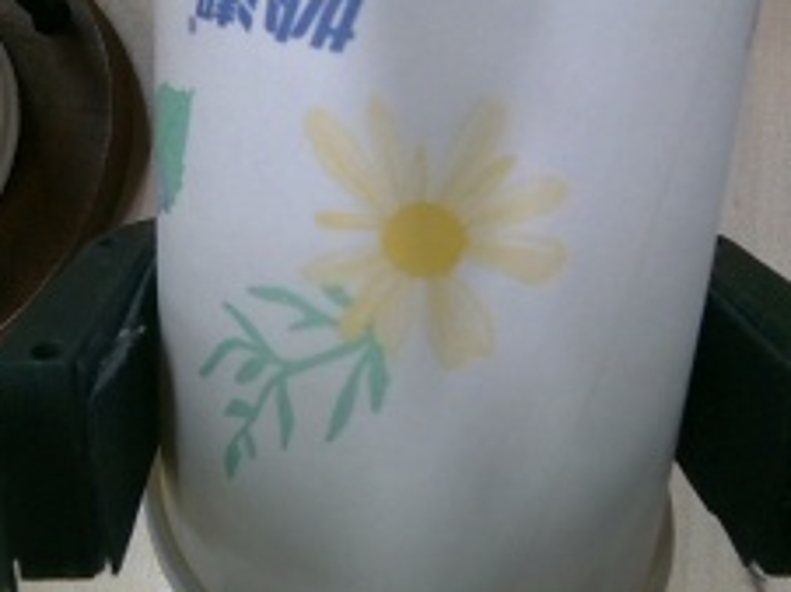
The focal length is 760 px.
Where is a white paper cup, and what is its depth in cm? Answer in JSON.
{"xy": [428, 222], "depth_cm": 5.0}
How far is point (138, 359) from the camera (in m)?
0.070
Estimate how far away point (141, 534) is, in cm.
15.0
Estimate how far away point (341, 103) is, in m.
0.049
